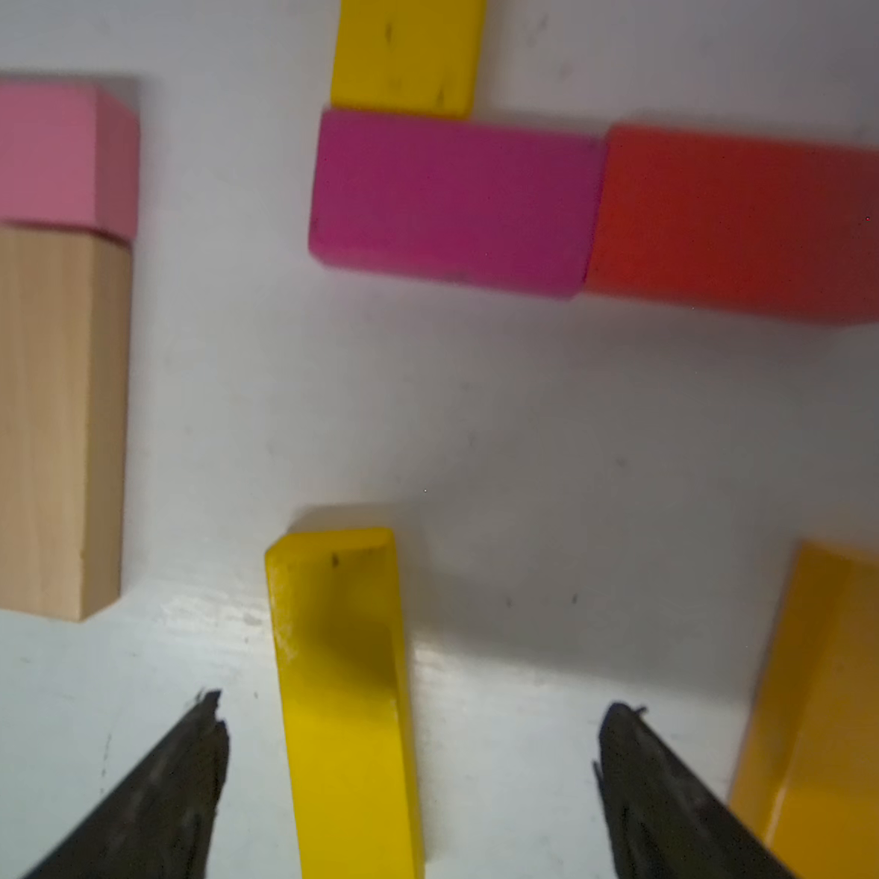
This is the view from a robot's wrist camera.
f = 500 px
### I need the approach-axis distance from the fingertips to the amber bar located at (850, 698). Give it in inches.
I'd say 0.5 in.

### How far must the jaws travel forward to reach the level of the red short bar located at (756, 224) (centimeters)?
The red short bar located at (756, 224): 4.6 cm.

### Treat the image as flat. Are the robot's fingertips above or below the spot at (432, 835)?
The robot's fingertips appear above the spot at (432, 835) in the image.

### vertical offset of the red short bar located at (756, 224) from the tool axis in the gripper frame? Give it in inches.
Move 3.1 in up.

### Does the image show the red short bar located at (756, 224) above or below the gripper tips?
The red short bar located at (756, 224) appears above the gripper tips in the image.

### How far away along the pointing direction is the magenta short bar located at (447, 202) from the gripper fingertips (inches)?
I'd say 2.2 in.

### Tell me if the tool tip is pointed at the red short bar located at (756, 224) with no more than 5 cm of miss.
No

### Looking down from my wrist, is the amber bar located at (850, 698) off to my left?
No

